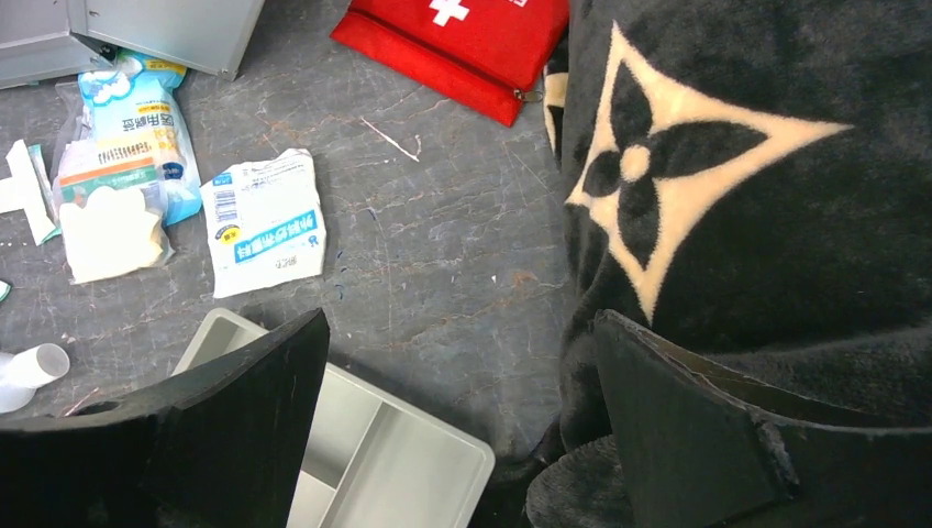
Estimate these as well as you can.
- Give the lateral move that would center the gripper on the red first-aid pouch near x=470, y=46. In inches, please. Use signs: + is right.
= 0.3
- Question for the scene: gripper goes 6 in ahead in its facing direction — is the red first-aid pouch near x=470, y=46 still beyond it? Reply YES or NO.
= YES
